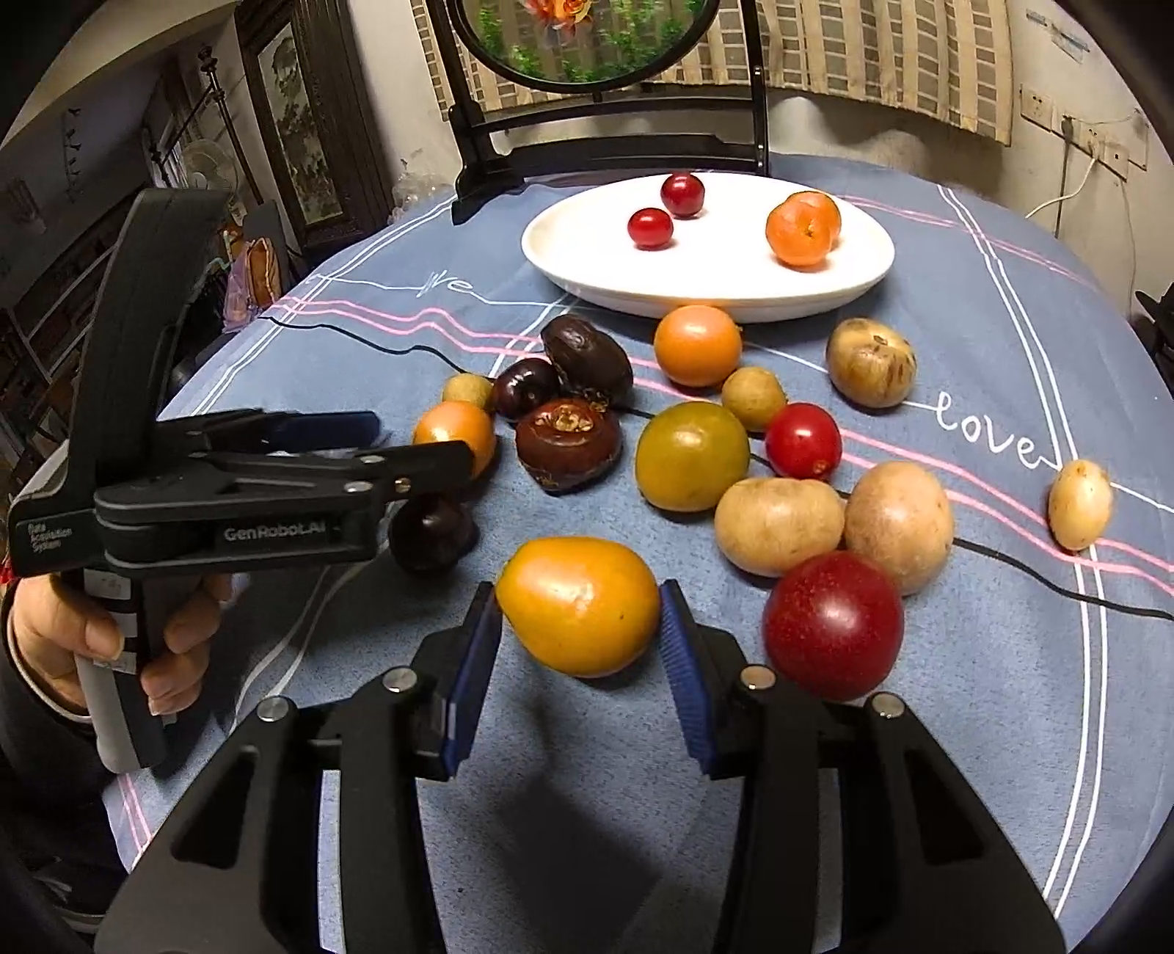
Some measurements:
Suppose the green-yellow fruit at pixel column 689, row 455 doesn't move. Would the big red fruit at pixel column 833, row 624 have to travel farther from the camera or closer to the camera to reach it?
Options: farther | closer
farther
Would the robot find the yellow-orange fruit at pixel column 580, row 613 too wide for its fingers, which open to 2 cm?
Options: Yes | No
Yes
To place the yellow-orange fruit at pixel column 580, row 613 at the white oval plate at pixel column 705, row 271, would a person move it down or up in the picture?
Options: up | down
up
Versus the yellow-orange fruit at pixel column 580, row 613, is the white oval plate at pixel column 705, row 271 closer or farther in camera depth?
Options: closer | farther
farther
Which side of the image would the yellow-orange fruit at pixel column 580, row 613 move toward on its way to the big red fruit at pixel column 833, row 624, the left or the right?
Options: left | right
right
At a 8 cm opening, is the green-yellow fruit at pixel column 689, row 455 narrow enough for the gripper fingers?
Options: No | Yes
Yes
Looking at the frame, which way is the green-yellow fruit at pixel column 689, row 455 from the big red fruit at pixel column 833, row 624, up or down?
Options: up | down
up
